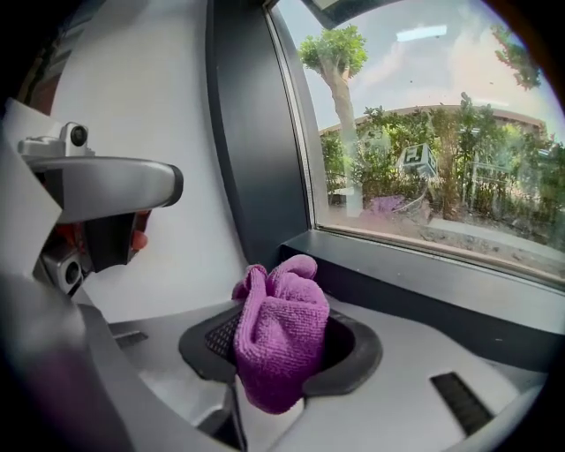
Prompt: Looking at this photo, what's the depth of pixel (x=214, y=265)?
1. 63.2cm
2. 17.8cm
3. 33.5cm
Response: 2.

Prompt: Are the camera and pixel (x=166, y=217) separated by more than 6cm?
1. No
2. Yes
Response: 2.

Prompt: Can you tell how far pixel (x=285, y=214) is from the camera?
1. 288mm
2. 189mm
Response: 2.

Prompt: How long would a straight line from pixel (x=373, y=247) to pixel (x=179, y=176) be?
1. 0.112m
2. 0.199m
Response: 2.

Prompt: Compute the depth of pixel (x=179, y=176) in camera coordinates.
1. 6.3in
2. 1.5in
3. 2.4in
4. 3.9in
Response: 3.

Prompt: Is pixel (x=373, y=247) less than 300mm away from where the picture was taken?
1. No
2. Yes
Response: 2.

